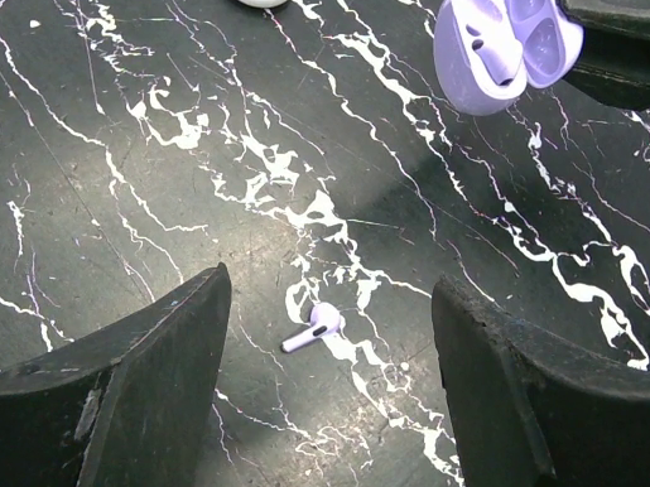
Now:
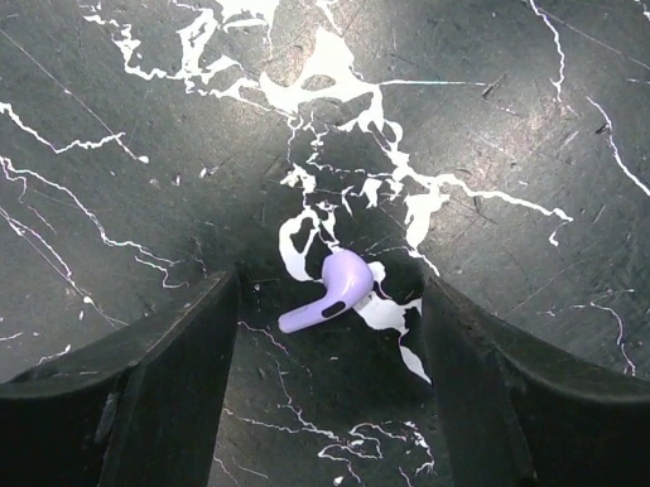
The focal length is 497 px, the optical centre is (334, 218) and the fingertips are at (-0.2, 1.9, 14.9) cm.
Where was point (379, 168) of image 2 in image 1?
[344, 263]
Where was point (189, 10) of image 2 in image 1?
[254, 171]
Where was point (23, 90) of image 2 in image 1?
[155, 195]
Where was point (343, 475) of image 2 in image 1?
[311, 468]
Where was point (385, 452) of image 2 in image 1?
[340, 451]
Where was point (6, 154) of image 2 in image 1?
[135, 227]
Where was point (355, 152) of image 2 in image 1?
[331, 252]
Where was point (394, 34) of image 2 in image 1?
[354, 198]
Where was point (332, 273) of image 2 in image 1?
[317, 313]
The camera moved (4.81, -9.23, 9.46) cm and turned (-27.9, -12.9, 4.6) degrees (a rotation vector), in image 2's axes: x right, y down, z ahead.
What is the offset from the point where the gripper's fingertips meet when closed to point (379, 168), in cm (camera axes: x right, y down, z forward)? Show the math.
In image 1: (344, 263)
Lens distortion: small
With the camera's turn undone = (344, 263) rotated by (27.9, 12.9, -4.6) degrees = (460, 0)
Shift in y = 0 - 168 = -168 px
Pixels from centre = 0 - 218 = -218 px
Depth = (focal length × move down - pixels from centre × move ahead) / shift = (497 × (-9.23) - (-218) × 9.46) / (-168) = (-4587.31 - (-2062.28)) / (-168) = -2525.03 / (-168) = 15.0 cm
Right of the camera = (x - centre x) × depth / focal length = (379 - 334) × 15.0 / 497 = 1.4 cm
Down from the camera = (y - centre y) × depth / focal length = (168 - 218) × 15.0 / 497 = -1.5 cm
From the fingertips = (right, down, depth) - fingertips = (1.4, -1.5, 15.0) - (-0.2, 1.9, 14.9) = (1.6, -3.4, 0.1) cm
Between the fingers? no
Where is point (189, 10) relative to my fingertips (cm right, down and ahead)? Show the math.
In image 1: (254, 171)
Lens distortion: small
With the camera's turn undone = (254, 171) rotated by (27.9, 12.9, -4.6) degrees = (349, -103)
Shift in x = 349 - 189 = 160 px
Pixels from centre = 349 - 334 = 15 px
Depth = (focal length × move right - pixels from centre × move ahead) / shift = (497 × 4.81 - 15 × 9.46) / 160 = (2390.57 - 141.9) / 160 = 2248.67 / 160 = 14.1 cm
Right of the camera = (x - centre x) × depth / focal length = (189 - 334) × 14.1 / 497 = -4.1 cm
Down from the camera = (y - centre y) × depth / focal length = (10 - 218) × 14.1 / 497 = -5.9 cm
From the fingertips = (right, down, depth) - fingertips = (-4.1, -5.9, 14.1) - (-0.2, 1.9, 14.9) = (-3.9, -7.8, -0.8) cm
Between the fingers? no
